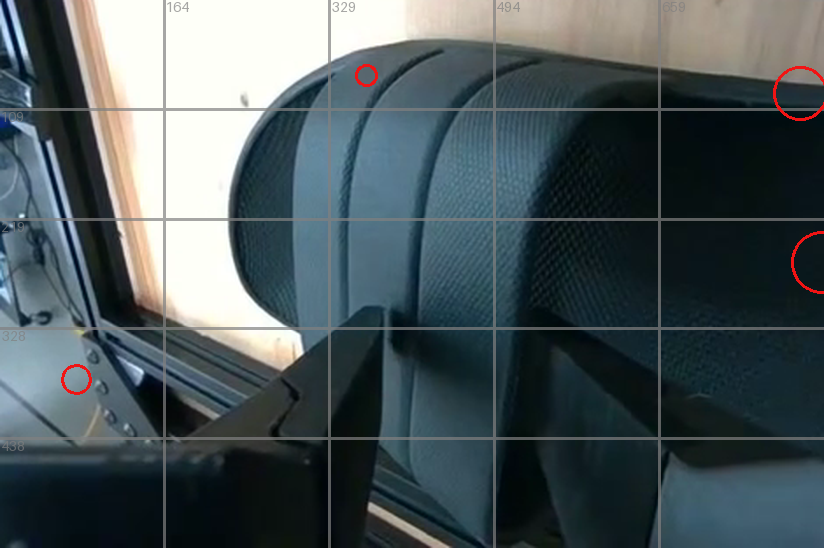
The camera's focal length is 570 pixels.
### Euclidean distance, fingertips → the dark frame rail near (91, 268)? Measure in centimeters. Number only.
25.3

